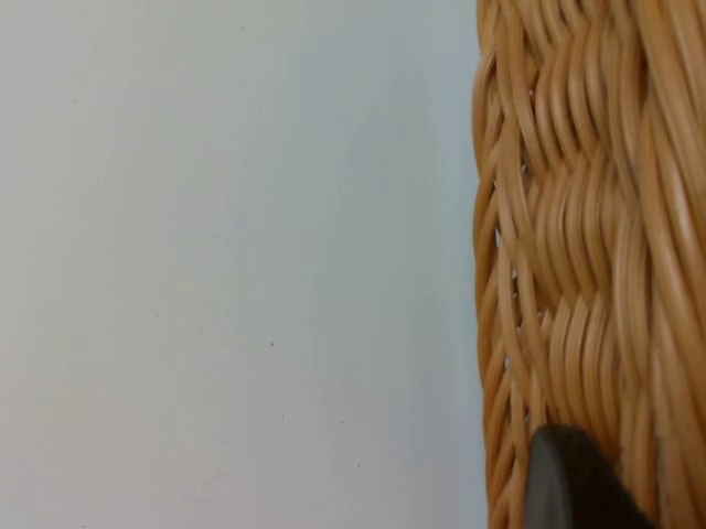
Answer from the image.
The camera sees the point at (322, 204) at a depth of 315 mm.
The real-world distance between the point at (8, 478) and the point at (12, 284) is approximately 68 mm.
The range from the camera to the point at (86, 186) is 265 mm.
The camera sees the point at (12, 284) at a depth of 247 mm.
